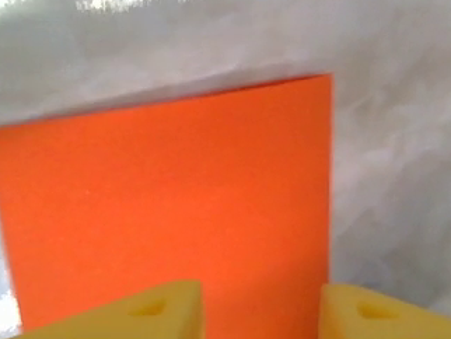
Depth to the orange sheet located at (122, 201), please.
a. 8.9 cm
b. 13.9 cm
b.

how far sideways is the orange sheet located at (122, 201) from the tool tip
a. right 3.6 cm
b. left 3.6 cm
b.

